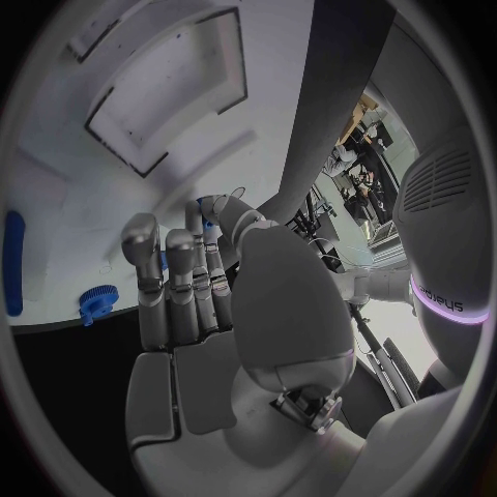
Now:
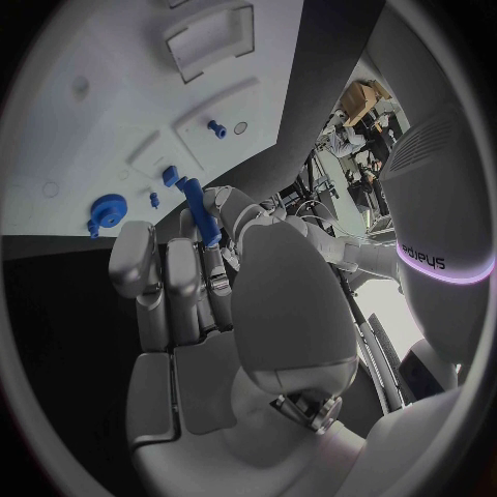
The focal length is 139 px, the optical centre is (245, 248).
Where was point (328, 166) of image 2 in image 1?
[324, 189]
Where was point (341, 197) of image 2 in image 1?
[339, 215]
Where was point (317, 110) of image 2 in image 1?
[320, 149]
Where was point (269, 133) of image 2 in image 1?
[271, 184]
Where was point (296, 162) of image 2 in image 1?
[297, 200]
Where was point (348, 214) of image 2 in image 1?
[348, 231]
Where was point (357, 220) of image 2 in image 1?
[357, 234]
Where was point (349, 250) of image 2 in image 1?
[359, 283]
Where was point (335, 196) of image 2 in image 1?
[333, 215]
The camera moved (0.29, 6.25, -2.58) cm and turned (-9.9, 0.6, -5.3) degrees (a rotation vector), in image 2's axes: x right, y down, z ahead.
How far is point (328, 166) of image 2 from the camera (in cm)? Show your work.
Match in image 1: (324, 189)
Lens distortion: too large to triangulate
Estimated depth ≈ 250.3 cm
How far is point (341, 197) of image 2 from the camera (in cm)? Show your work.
Match in image 1: (339, 215)
Lens distortion: too large to triangulate
Estimated depth ≈ 254.2 cm
